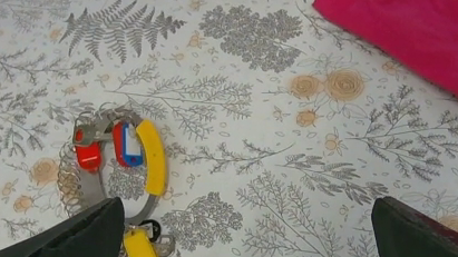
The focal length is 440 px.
How far to go forward till I'm level with the yellow tag seen at 142,255? Reply in plain English.
The along-axis distance from the fingertips to the yellow tag seen at 142,255 works out to 9.5cm.
How far does the yellow tag seen at 142,255 sit to either side of the jaws? Reply in plain English.
Lining my fingers up with the yellow tag seen at 142,255 takes a sideways move of 9.6cm to the left.
